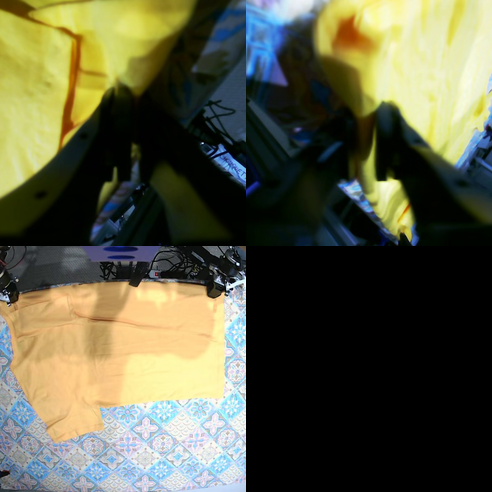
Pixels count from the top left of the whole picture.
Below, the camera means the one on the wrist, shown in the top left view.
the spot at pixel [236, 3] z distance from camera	3.4 in.
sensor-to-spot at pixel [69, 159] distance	2.8 in.
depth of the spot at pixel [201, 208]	2.2 in.
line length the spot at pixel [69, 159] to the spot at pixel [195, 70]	2.8 in.
